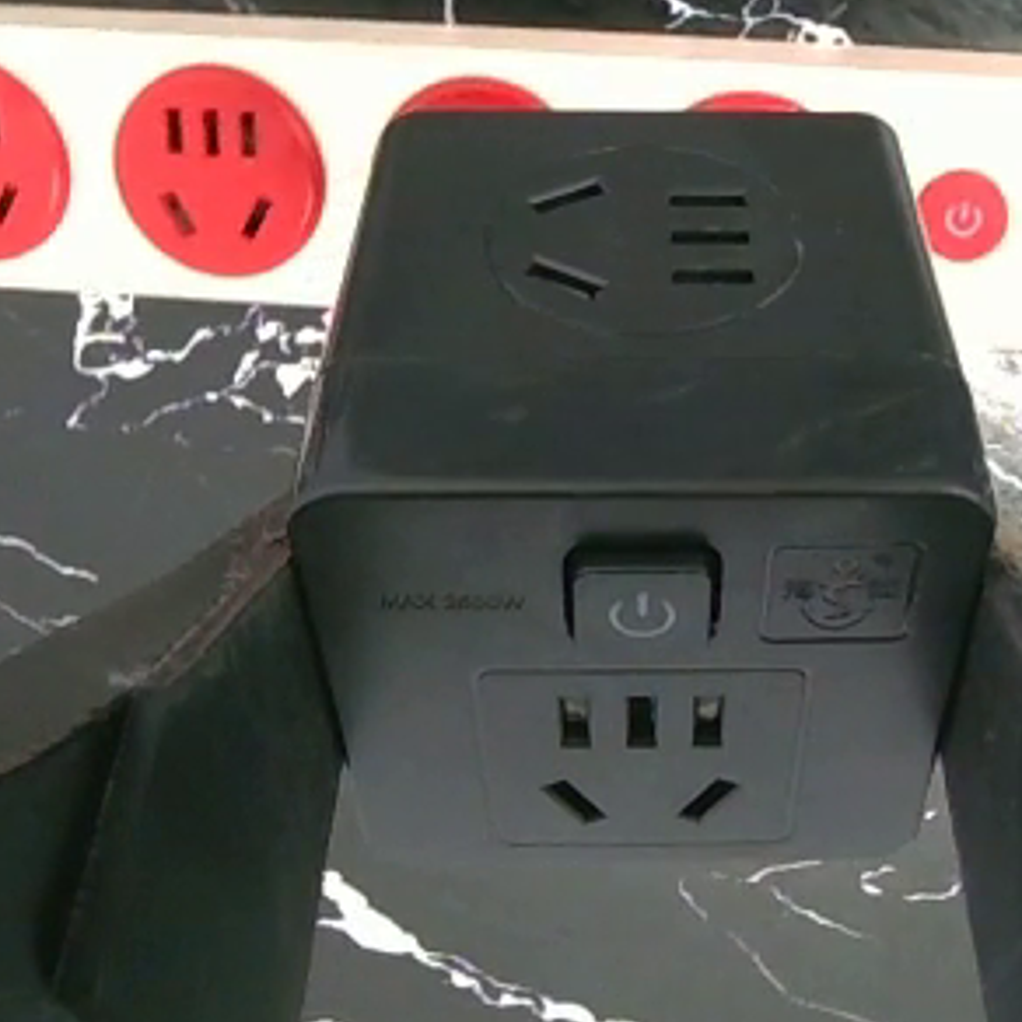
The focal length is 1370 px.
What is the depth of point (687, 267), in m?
0.132
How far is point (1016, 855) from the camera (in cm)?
11.3
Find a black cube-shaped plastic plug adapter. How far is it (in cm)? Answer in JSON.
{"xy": [649, 372], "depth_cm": 12.1}
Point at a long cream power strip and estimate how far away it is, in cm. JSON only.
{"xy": [89, 162], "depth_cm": 23.1}
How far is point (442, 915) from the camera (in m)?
0.319
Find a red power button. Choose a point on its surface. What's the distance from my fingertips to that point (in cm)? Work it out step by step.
Where the fingertips would meet: pixel (652, 526), depth: about 14.9 cm
Red power button: pixel (964, 222), depth: about 22.4 cm
Ahead = object depth - fingertip depth = 22.4 - 14.9 = 7.5 cm
Right of the fingertips: about 5.0 cm
Down from the fingertips: about -4.0 cm
Total distance = sqrt(ahead^2 + right^2 + down^2) = sqrt(7.5^2 + 5.0^2 + (-4.0)^2) = 9.9 cm
